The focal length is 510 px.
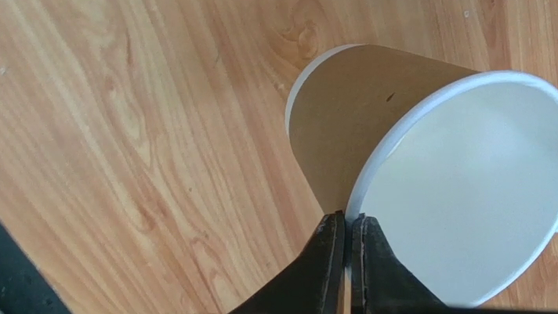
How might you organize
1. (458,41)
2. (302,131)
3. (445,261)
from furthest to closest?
(458,41), (302,131), (445,261)

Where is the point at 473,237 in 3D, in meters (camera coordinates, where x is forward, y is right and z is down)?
(0.181, 0.073, 0.030)

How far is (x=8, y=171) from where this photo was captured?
0.806 ft

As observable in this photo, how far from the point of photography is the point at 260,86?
251mm

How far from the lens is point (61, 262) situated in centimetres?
26.9

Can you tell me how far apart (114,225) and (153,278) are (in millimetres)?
38

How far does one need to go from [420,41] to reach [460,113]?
92 mm

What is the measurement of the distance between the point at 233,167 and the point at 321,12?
3.52 inches

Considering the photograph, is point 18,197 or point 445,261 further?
point 18,197

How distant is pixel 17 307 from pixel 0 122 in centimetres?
10.3

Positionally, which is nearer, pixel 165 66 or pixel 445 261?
pixel 445 261

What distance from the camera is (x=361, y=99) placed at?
16.3 cm

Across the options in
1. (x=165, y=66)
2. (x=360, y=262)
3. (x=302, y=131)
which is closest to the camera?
(x=360, y=262)

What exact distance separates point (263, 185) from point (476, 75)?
15.7 centimetres

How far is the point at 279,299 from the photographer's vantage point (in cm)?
8.6

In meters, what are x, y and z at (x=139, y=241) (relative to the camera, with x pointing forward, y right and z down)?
(0.273, -0.071, 0.044)

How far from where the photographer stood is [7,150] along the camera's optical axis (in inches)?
9.54

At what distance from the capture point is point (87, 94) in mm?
238

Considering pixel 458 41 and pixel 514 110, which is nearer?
pixel 514 110

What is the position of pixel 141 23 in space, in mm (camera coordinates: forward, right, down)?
(230, -59, -58)

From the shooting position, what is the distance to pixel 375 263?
0.331 ft

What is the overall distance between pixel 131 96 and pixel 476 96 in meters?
0.154

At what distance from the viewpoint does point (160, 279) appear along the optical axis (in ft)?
0.933
